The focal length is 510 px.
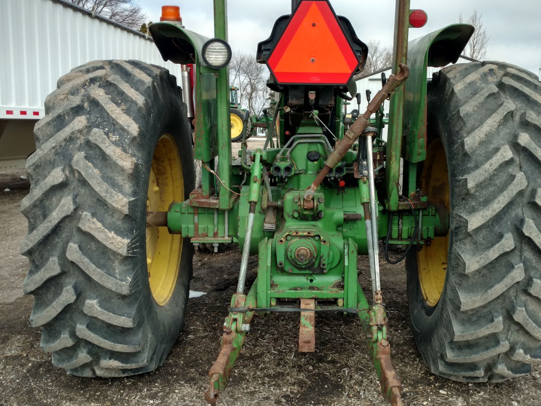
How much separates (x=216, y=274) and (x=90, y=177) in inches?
99.3

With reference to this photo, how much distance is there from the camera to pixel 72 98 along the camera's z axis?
254cm

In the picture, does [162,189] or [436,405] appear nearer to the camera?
[436,405]

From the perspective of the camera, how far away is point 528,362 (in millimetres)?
2320

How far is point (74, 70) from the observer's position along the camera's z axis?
9.29 ft

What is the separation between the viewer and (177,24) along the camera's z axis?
3.01m

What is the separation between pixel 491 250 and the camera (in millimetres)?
2192

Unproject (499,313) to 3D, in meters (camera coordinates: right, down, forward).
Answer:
(1.03, 0.50, 2.23)

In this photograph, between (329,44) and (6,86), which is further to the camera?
(6,86)

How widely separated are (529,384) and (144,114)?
245cm

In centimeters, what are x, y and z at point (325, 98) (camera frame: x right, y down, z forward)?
(34, -64, 309)

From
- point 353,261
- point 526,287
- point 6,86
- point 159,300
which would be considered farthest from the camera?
point 6,86

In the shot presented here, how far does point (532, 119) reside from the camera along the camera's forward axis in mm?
2279

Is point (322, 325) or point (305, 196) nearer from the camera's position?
point (305, 196)

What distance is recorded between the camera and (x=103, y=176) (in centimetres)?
240

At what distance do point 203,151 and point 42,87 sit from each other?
23.0ft

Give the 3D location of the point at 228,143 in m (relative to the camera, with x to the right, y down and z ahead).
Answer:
(-0.23, -0.33, 2.90)

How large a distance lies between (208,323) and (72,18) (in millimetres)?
7933

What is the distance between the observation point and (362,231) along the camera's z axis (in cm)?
297

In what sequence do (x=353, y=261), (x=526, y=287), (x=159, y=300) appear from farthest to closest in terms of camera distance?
(x=159, y=300), (x=353, y=261), (x=526, y=287)

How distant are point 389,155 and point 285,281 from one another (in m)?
0.93

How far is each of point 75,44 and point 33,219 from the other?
27.2 ft

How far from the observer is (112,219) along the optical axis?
7.83 feet
